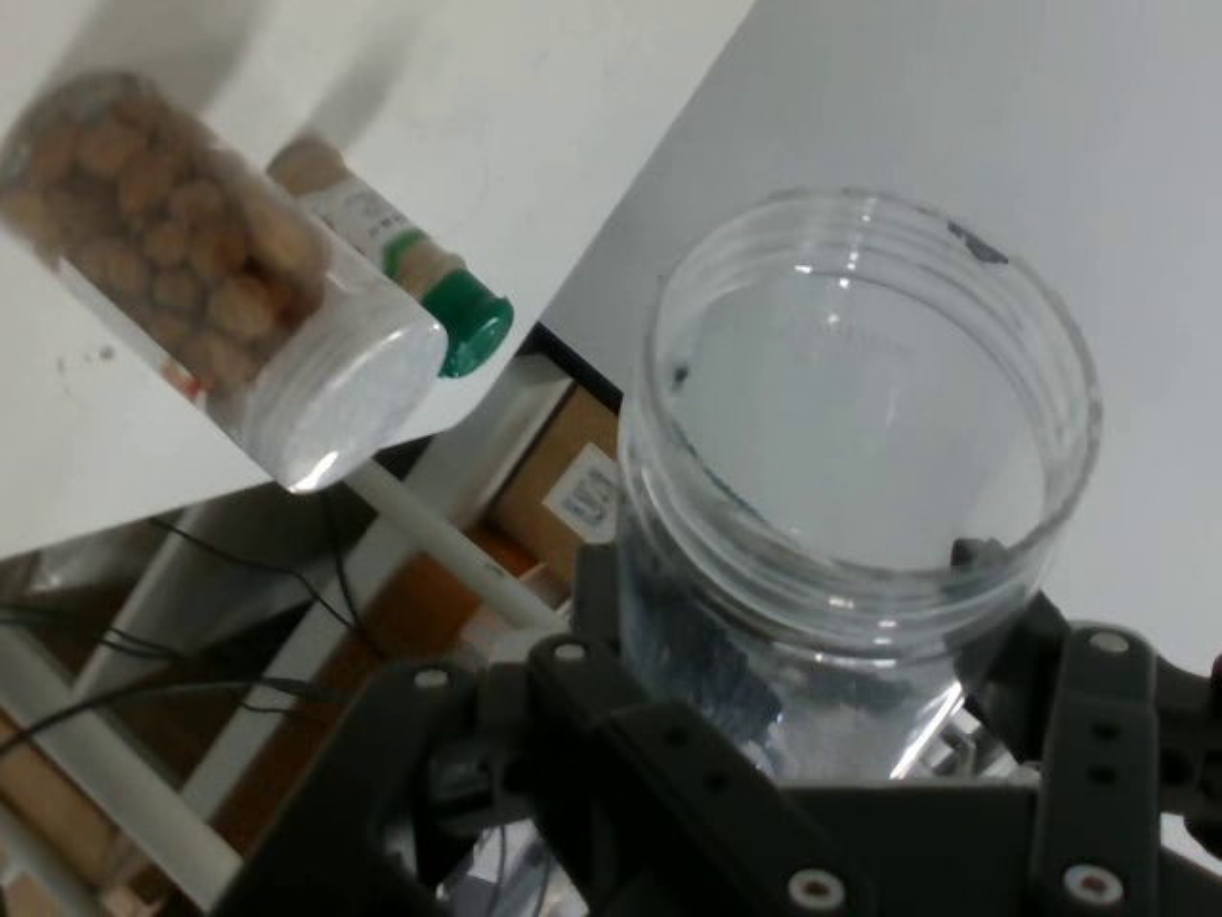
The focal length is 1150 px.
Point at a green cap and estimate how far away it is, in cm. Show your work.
Position in the image: (478, 316)
Endpoints: (429, 293), (491, 355)
Span in pixels = √((491 - 429)² + (355 - 293)²) = 88 px
True span ≈ 3.3 cm
Depth = focal length × true span / span in pixels = 1150 × 3.3 / 88 = 43.1 cm
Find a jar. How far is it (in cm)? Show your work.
Position in the image: (264, 319)
Endpoints: (140, 354), (280, 192)
Span in pixels = √((280 - 140)² + (354 - 192)²) = 214 px
True span ≈ 6.0 cm
Depth = focal length × true span / span in pixels = 1150 × 6.0 / 214 = 32.2 cm
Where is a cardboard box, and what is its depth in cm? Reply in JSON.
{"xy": [558, 505], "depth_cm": 137.7}
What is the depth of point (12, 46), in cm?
30.2
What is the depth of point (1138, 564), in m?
0.969
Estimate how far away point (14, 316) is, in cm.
37.3
